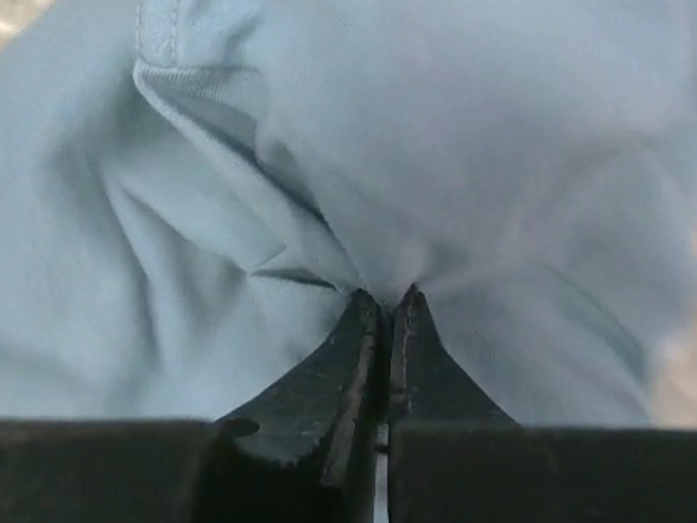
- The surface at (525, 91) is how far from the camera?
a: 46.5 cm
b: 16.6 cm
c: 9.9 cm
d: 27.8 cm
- b: 16.6 cm
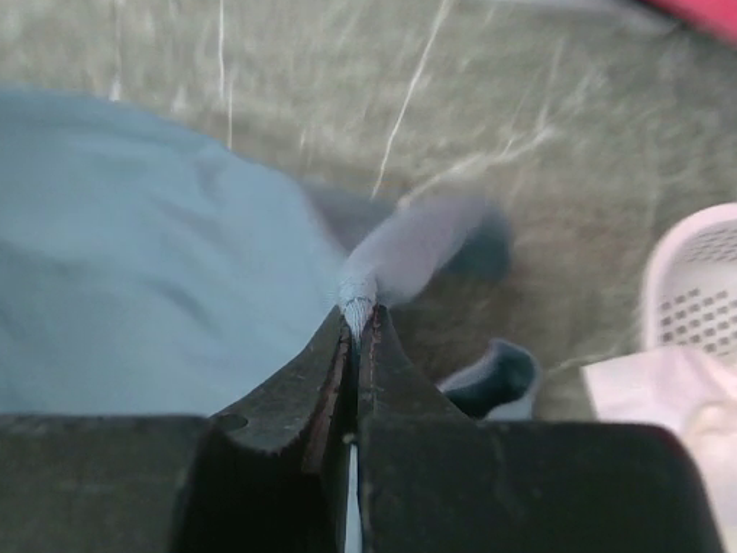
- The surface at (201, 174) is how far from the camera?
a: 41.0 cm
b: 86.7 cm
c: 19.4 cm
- a: 41.0 cm
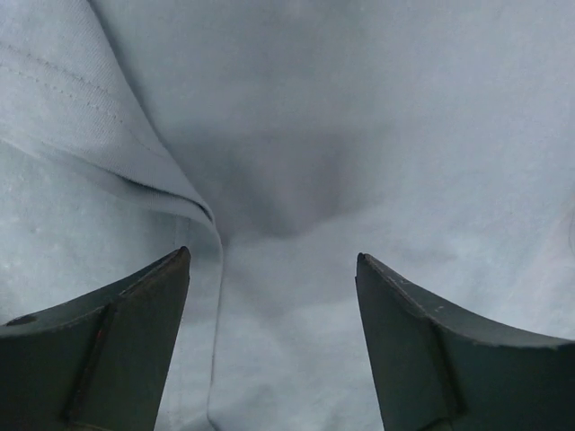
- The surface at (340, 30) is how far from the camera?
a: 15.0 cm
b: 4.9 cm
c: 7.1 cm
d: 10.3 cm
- a: 15.0 cm
